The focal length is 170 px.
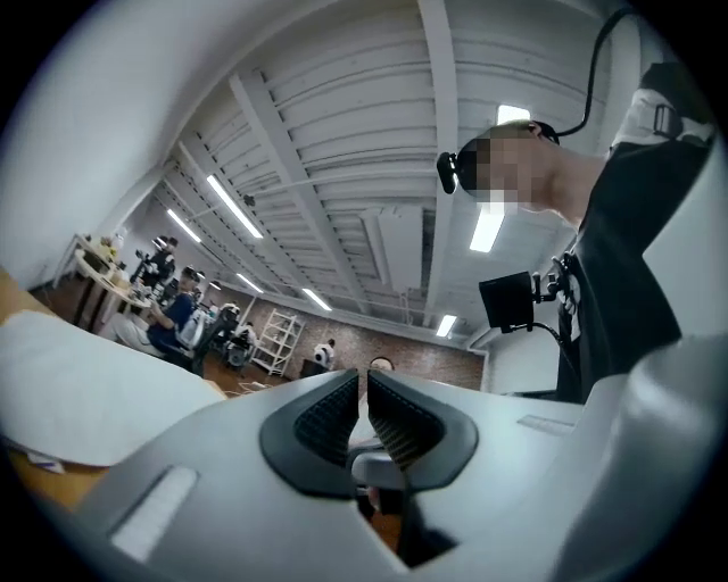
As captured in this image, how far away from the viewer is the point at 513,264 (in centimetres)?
207.7

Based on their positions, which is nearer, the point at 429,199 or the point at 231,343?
the point at 429,199

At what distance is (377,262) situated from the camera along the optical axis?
8.634 feet

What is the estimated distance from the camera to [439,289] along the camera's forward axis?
333.5 cm

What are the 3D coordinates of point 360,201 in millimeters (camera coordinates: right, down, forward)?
(-26, -1172, 2196)

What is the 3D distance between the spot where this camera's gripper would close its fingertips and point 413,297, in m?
4.011

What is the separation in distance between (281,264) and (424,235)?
337.2 cm

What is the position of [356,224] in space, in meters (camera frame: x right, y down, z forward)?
(-0.084, -0.991, 2.597)

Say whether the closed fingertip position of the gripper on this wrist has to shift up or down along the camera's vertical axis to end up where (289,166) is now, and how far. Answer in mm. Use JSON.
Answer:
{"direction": "up", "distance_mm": 1496}

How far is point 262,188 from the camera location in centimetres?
240.2

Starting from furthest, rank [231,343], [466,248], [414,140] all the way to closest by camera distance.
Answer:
[231,343]
[466,248]
[414,140]

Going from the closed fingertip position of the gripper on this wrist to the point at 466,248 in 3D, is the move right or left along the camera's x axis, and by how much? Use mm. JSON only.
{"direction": "right", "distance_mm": 1513}

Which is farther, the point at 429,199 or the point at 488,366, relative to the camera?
the point at 488,366

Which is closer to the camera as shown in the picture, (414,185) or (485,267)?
(414,185)

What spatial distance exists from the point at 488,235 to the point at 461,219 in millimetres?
729

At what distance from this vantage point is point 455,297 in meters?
3.356

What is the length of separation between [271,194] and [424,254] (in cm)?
275.2

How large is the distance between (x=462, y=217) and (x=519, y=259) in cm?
114.5

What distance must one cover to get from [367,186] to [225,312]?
218.5cm

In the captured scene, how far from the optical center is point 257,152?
1.824 m

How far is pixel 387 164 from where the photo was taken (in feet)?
5.361

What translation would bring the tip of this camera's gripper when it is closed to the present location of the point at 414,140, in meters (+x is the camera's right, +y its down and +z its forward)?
(0.502, -1.483, 1.213)

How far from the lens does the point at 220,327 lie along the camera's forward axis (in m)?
1.407

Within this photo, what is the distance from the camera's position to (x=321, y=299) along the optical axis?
4540 mm

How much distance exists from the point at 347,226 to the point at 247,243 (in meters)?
3.477

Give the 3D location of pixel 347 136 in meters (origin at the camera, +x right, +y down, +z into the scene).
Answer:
(-0.152, -1.595, 1.468)

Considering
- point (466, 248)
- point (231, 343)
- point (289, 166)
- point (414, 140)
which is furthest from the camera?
point (231, 343)
